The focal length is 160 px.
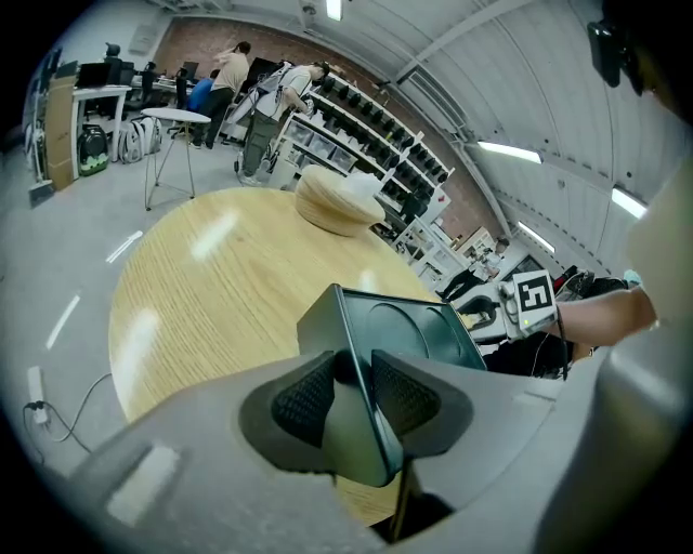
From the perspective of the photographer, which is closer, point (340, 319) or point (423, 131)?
point (340, 319)

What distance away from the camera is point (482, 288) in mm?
271

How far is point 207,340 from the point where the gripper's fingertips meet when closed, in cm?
13.8

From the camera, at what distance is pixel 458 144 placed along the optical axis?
275.8 centimetres

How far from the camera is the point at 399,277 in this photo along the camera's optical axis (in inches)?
16.62

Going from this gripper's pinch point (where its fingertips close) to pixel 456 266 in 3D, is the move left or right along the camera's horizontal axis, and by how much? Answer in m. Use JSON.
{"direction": "right", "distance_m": 1.431}

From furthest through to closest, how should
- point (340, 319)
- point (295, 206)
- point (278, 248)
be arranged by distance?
point (295, 206) > point (278, 248) > point (340, 319)

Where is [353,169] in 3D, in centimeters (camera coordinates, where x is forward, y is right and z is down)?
(289.2, 7.7, -206.5)

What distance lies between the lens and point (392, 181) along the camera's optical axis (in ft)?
10.151

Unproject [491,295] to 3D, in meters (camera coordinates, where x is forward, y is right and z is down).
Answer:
(0.250, 0.265, 0.041)

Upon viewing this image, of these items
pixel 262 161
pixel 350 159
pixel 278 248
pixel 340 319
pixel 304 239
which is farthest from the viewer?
pixel 350 159

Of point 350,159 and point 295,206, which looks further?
point 350,159

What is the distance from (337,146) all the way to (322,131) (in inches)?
15.27

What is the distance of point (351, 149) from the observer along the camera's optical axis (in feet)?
8.530

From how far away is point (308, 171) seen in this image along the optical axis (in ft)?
1.014

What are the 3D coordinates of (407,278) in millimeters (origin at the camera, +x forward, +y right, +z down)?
(452, 166, 12)

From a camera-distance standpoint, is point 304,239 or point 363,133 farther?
point 363,133

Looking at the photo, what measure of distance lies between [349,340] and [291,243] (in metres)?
0.217

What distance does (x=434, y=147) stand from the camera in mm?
3009

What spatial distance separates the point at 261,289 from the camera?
0.185 metres

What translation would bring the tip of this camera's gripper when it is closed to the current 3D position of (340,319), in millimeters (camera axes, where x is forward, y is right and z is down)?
(0, -14, -22)

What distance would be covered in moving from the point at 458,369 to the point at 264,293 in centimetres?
19.9

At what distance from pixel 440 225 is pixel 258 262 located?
5.281 m

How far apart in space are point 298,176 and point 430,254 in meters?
2.761

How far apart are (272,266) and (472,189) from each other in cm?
556.5

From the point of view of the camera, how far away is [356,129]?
92.52 inches
